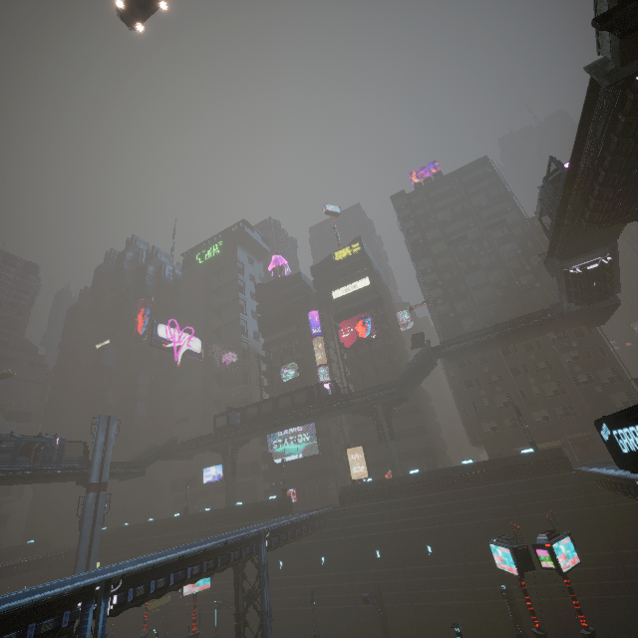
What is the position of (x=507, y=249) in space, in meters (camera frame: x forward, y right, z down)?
(48.69, 28.83, -10.57)

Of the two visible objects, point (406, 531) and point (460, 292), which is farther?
point (460, 292)

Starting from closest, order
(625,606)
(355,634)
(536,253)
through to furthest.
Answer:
(625,606), (355,634), (536,253)

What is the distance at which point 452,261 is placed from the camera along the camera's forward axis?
2109 inches

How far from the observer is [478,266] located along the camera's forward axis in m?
49.3

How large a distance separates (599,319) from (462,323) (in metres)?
16.7

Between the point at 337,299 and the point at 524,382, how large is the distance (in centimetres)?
3247

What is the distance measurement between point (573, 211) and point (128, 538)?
232ft

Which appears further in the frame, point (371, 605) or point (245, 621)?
point (371, 605)

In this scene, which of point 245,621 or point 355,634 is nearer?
point 245,621

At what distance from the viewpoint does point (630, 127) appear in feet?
55.4

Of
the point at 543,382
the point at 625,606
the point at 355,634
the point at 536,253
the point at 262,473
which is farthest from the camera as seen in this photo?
the point at 262,473

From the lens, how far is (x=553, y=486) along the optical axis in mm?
29453

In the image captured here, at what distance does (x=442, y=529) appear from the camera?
31984 mm

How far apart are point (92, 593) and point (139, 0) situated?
38.4 metres

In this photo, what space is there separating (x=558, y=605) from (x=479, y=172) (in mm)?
60326

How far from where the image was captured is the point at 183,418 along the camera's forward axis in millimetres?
74625

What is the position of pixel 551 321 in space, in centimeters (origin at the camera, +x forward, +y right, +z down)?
(3522, 2570, 28)

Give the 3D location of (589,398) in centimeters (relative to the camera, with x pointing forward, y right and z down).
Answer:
(3800, 3224, 944)

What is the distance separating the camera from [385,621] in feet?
102

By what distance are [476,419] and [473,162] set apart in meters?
45.5

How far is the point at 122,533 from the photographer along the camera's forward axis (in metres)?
51.5

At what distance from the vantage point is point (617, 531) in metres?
26.7
